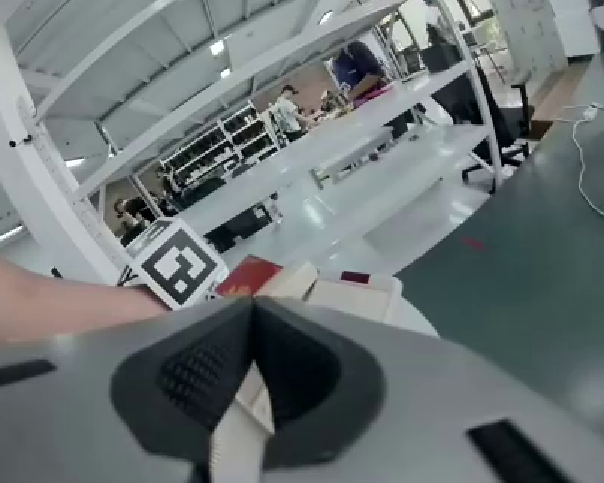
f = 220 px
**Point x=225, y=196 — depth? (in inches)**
about 41.2 inches

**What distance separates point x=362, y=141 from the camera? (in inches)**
about 59.7 inches

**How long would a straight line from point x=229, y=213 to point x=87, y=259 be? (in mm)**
about 652 millimeters

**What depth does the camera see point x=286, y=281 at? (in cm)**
about 29.4 centimeters

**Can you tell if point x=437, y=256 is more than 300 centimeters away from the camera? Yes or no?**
no

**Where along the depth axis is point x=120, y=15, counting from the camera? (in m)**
about 0.913 meters

